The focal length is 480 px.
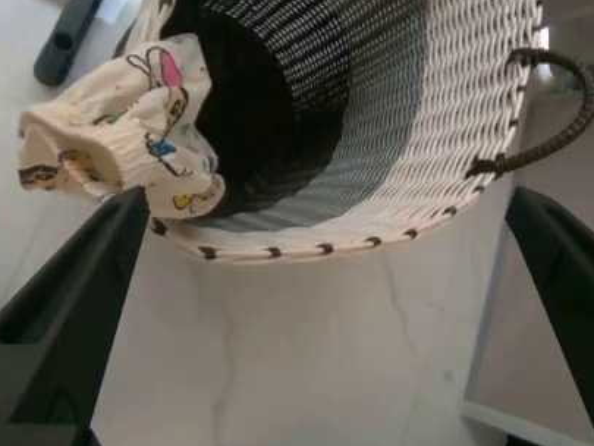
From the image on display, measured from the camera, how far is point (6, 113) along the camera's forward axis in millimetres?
607

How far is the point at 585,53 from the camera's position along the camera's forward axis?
1065mm

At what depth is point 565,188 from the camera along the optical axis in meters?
1.101

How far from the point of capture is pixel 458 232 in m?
1.066

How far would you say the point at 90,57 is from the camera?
2.144 feet

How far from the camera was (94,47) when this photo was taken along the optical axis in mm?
655

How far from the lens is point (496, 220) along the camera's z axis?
1132mm

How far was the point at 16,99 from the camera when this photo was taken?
61.3 cm
